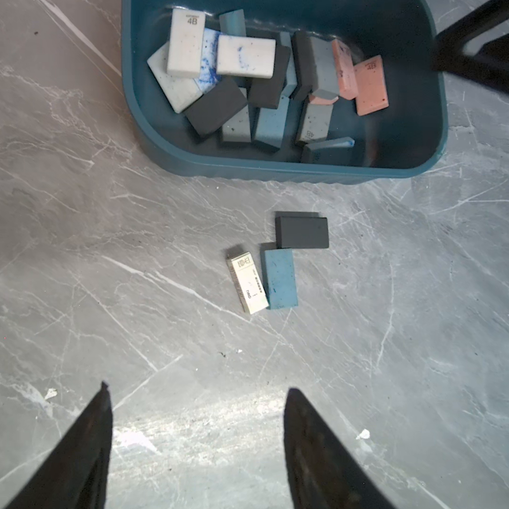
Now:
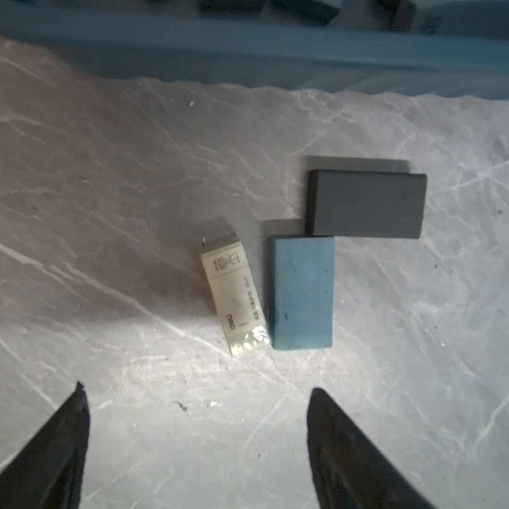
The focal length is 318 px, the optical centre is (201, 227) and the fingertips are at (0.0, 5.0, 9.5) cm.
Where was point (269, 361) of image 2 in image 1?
[267, 322]
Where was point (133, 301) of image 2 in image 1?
[193, 291]
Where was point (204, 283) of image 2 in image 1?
[230, 277]
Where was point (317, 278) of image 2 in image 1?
[286, 269]
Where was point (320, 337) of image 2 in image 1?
[292, 301]
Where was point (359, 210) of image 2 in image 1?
[301, 235]
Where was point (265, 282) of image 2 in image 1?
[262, 273]
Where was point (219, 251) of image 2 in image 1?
[240, 257]
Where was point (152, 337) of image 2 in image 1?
[204, 312]
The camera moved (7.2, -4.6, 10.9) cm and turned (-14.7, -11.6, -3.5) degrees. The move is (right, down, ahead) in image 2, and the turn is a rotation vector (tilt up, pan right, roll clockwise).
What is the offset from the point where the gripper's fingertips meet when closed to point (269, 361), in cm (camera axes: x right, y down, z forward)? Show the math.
In image 1: (267, 322)
Lens distortion: small
With the camera's turn undone = (267, 322) rotated by (14.7, 11.6, 3.5) degrees = (330, 247)
Shift in y = 247 - 361 = -114 px
Pixels from centre = 247 - 227 = 20 px
Depth = (focal length * move down - pixels from centre * move ahead) / shift = (318 * (-4.6) - 20 * 10.9) / (-114) = (-1462.8 - 218) / (-114) = -1680.8 / (-114) = 14.7 cm
Right of the camera ≈ 3.2 cm
Down from the camera ≈ 5.8 cm
Offset = (right, down, depth) - fingertips = (3.2, 5.8, 14.7) - (0.0, 5.0, 9.5) = (3.2, 0.8, 5.2) cm
Between the fingers? no
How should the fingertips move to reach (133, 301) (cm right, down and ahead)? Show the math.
In image 1: (193, 291)
Lens distortion: small
With the camera's turn undone = (193, 291) rotated by (14.7, 11.6, 3.5) degrees = (256, 210)
Shift in x = 256 - 133 = 123 px
Pixels from centre = 256 - 201 = 55 px
Depth = (focal length * move right - pixels from centre * move ahead) / shift = (318 * 7.2 - 55 * 10.9) / 123 = (2289.6 - 599.5) / 123 = 1690.1 / 123 = 13.7 cm
Right of the camera ≈ -2.9 cm
Down from the camera ≈ 3.0 cm
Offset = (right, down, depth) - fingertips = (-2.9, 3.0, 13.7) - (0.0, 5.0, 9.5) = (-2.9, -2.0, 4.2) cm
Between the fingers? no
